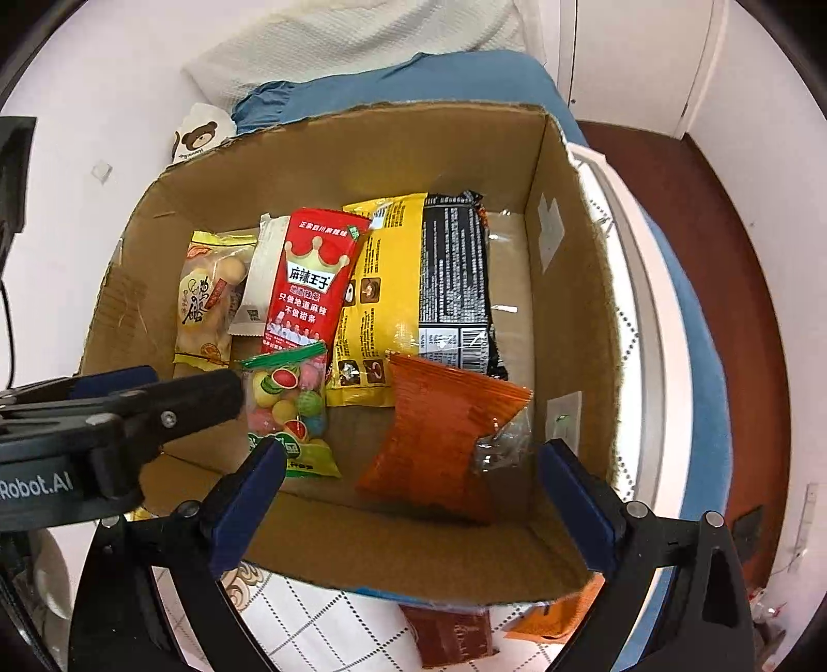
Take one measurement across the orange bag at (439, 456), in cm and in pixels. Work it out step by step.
Real size ≈ 7.8 cm
Edges: (427, 505), (462, 370)
Apparent size = √((462 - 427)² + (505 - 370)²) = 139 px
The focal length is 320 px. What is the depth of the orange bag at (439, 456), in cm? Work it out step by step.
Depth = focal length × real size / apparent size = 320 × 7.8 / 139 = 18.0 cm
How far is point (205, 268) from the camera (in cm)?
22.2
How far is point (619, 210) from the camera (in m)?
0.226
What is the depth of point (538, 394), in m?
0.189
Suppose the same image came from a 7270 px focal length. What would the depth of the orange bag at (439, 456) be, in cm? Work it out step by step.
Depth = focal length × real size / apparent size = 7270 × 7.8 / 139 = 408.0 cm
